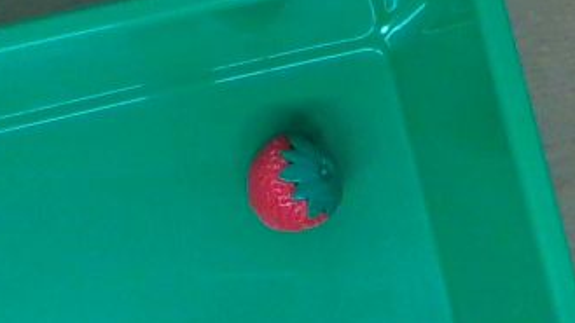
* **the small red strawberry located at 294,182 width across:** 4.3 centimetres
